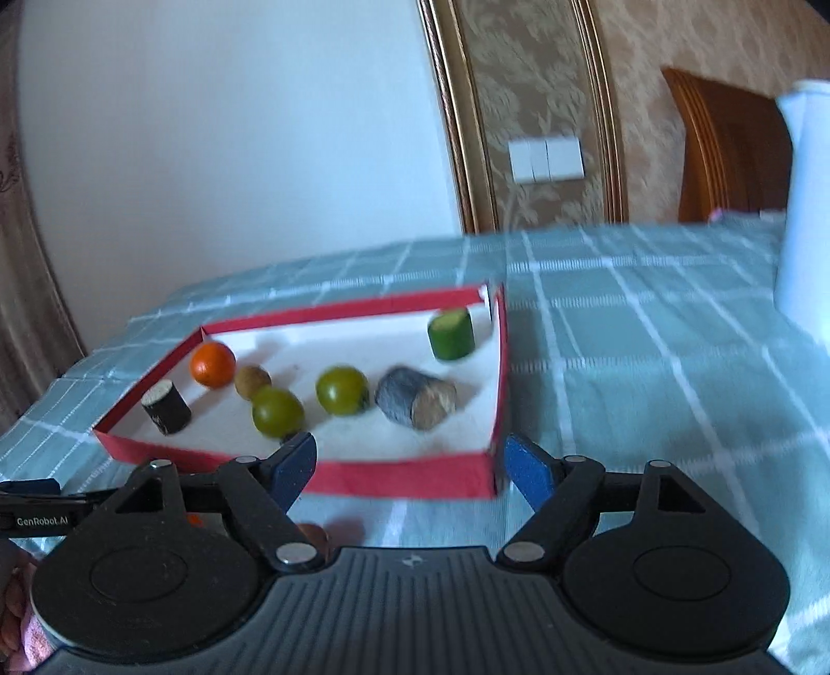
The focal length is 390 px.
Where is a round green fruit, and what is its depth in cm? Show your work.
Pixel: (341, 388)
Edges: (316, 390), (369, 390)
Size in the image = 369 - 316 = 53 px
Actual size ~ 3.6 cm
Distance from the camera = focal length * actual size / size in the image = 390 * 3.6 / 53 = 26.5 cm
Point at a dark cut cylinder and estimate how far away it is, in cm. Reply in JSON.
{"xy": [162, 402], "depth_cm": 26.0}
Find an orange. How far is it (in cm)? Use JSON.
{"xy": [211, 362], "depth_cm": 31.0}
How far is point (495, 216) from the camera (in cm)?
80.2
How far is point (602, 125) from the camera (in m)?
0.715
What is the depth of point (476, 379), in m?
0.265
